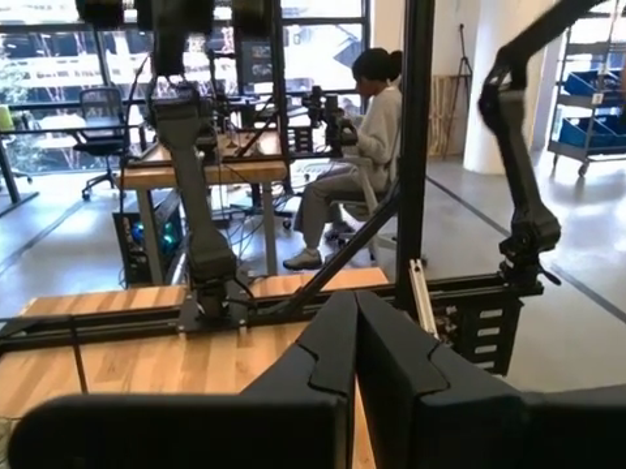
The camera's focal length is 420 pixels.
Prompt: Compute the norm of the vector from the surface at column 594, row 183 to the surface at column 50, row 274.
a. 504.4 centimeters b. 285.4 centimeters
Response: a

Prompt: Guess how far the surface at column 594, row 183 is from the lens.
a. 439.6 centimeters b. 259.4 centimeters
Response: a

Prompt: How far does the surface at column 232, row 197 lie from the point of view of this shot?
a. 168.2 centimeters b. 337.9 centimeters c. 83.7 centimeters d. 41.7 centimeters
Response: b

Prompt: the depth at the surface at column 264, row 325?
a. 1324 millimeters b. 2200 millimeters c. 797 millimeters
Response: c

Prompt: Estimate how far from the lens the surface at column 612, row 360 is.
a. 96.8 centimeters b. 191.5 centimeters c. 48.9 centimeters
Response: b

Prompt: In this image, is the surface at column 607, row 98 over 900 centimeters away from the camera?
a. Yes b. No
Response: b

